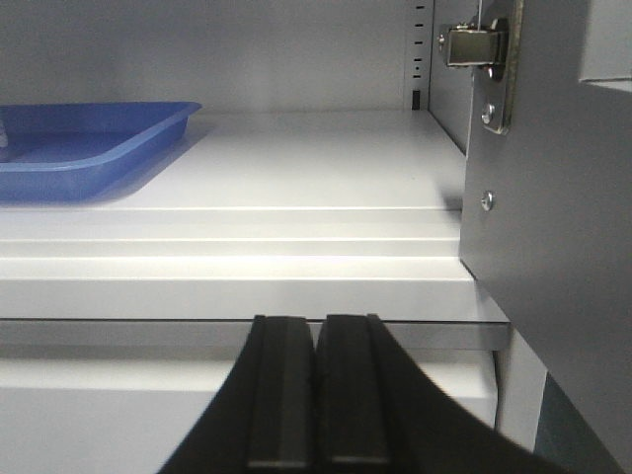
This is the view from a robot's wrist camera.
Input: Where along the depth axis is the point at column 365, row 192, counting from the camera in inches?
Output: The depth is 14 inches.
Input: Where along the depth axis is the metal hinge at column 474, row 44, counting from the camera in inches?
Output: 8 inches or so.
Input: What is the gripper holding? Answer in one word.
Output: Nothing
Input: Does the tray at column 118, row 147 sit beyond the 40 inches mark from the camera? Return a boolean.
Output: False
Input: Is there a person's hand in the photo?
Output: No, there isn't.
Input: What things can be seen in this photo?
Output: A blue tray on a white shelf, a grey cabinet door with a metal hinge, and dark gripper fingers are in view.
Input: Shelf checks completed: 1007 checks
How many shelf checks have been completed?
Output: 1007 checks
